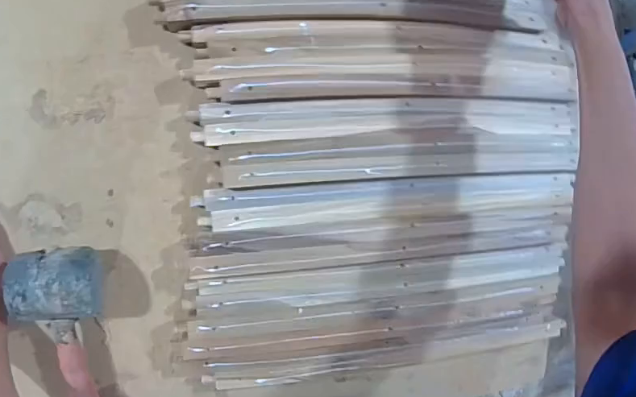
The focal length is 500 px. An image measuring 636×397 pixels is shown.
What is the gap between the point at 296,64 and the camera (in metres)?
0.460

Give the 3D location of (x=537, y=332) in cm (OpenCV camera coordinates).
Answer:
(26.9, 15.3, 54.3)

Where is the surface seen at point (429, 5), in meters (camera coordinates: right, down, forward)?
(0.120, -0.204, 0.486)

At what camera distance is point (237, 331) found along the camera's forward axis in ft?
1.517

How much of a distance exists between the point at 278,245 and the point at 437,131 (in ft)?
0.649

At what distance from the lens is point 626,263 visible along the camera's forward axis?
32.4 centimetres

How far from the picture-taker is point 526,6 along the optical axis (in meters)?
0.503

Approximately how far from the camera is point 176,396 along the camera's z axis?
48.1cm

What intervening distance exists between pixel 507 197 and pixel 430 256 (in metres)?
0.113

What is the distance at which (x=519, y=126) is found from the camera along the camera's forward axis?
1.692 feet

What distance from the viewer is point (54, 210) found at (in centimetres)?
44.8

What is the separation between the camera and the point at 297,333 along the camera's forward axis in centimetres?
47.6

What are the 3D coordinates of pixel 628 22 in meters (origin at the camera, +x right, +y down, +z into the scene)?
(1.186, -0.682, 1.519)

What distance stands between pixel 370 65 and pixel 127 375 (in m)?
0.404

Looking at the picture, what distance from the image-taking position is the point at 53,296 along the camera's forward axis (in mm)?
383
